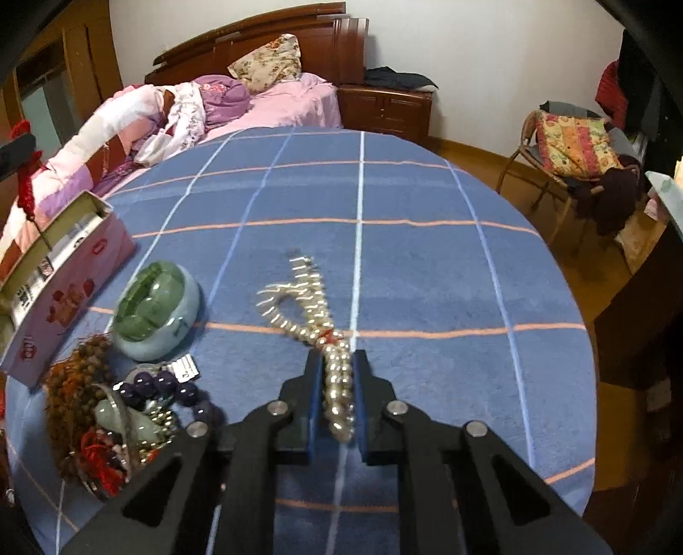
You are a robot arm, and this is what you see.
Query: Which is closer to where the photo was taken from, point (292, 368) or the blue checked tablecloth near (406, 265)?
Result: point (292, 368)
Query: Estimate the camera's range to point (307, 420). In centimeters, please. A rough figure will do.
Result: 7 centimeters
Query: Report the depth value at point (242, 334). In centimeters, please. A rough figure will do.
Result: 14 centimeters
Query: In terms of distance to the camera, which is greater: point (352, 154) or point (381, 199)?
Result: point (352, 154)
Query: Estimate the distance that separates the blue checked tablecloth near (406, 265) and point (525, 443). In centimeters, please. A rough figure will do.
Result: 13 centimeters
